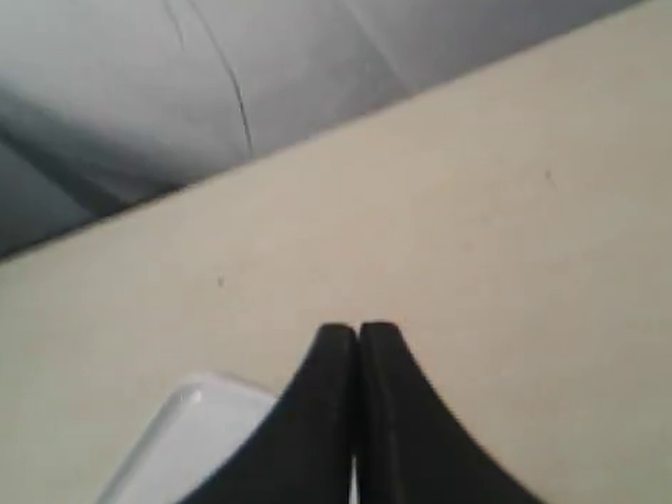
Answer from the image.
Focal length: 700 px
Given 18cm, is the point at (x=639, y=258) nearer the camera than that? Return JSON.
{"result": false}

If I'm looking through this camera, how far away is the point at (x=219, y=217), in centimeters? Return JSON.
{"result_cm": 73.4}

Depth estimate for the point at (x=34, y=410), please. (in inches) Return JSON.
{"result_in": 26.5}

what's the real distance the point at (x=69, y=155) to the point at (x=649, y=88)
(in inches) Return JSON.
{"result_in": 31.2}

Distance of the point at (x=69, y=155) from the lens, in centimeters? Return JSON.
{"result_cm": 101.1}

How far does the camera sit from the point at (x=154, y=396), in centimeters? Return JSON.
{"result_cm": 59.3}

